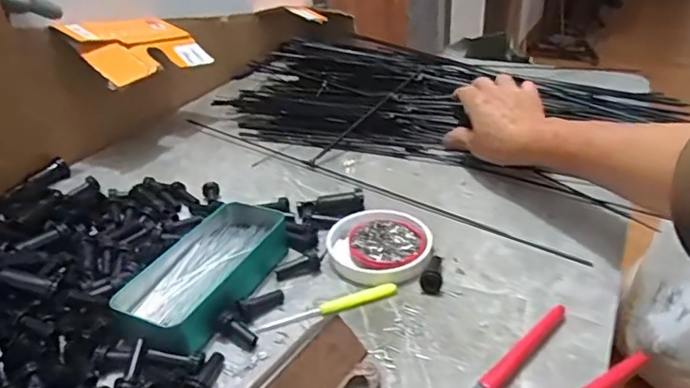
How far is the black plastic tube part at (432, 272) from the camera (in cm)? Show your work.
Edges: (438, 256), (427, 294)
Physical size parallel to the image plane ≈ 3.2 cm
Size in pixels = √((438 − 427)² + (294 − 256)²) = 40 px
Focal length ≈ 540 px
Depth = focal length × physical size ÷ size in pixels = 540 × 3.2 ÷ 40 = 43.2 cm
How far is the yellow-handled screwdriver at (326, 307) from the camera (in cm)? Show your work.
Edges: (253, 331), (398, 286)
Physical size parallel to the image plane ≈ 11.6 cm
Size in pixels = √((398 − 253)² + (331 − 286)²) = 152 px
Depth = focal length × physical size ÷ size in pixels = 540 × 11.6 ÷ 152 = 41.2 cm
